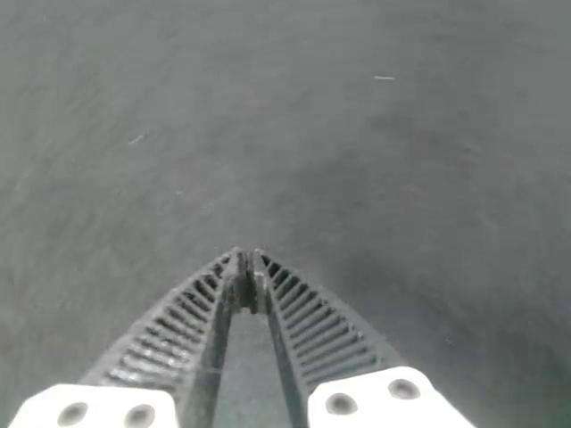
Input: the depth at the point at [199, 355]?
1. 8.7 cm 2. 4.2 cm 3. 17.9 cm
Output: 1. 8.7 cm
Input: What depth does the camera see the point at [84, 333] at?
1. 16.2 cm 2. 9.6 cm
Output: 1. 16.2 cm
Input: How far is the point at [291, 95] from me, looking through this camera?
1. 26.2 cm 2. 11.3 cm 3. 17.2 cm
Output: 3. 17.2 cm
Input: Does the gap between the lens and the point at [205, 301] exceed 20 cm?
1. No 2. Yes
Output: 1. No
